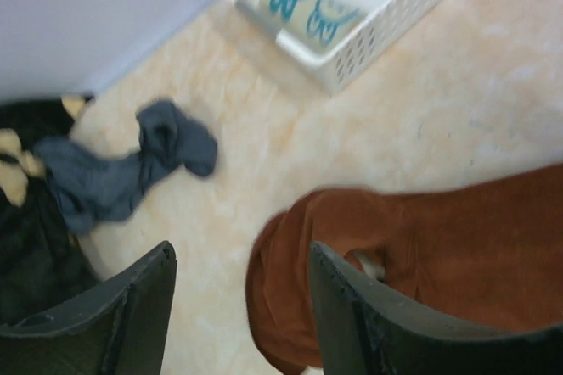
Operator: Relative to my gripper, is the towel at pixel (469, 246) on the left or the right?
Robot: right
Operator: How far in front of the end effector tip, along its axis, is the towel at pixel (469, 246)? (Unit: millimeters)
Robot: 108
